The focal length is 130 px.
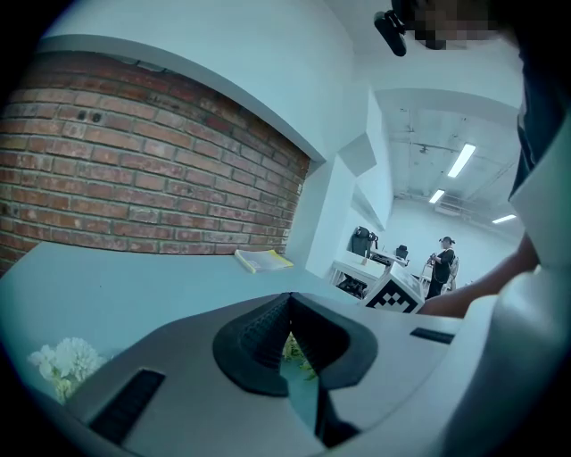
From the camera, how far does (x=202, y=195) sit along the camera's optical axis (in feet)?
1.586

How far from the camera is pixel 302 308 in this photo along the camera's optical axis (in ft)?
0.291

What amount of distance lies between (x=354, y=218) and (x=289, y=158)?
1512mm

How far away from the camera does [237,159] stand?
0.545 meters

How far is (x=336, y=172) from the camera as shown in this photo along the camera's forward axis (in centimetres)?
79.7

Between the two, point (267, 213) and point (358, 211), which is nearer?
point (267, 213)

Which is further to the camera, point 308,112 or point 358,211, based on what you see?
point 358,211

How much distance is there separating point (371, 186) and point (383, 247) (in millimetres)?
4067

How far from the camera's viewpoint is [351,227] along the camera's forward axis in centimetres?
186.3

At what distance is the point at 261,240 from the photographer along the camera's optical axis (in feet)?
2.518

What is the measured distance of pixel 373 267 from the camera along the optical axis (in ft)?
3.903

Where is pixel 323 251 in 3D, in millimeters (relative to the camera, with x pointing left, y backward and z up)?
(-254, -929, -174)

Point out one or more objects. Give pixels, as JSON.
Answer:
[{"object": "person", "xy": [442, 260]}]

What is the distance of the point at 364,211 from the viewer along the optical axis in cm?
216.0

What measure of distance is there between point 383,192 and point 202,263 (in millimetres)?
3033

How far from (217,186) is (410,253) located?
5.869 metres

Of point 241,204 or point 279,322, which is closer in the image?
point 279,322

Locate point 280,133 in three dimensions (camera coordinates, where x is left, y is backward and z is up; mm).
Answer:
(38, -650, 510)
